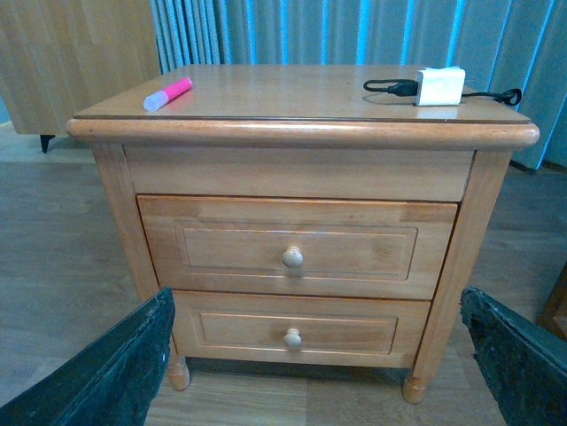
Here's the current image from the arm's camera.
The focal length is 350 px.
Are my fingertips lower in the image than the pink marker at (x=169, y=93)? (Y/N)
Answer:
Y
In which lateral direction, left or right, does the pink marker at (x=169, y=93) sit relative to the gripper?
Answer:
left
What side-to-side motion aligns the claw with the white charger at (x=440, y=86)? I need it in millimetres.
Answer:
right 158 mm
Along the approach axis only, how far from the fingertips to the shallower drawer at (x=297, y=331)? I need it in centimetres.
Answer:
about 28.7 cm
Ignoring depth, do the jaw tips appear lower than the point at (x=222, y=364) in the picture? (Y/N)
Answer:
N
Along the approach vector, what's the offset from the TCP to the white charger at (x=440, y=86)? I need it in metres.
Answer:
about 0.319 m
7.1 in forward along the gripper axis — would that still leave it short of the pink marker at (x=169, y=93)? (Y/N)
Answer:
Y
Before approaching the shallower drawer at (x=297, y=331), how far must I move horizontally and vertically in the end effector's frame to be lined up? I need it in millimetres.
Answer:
right 10 mm; down 332 mm
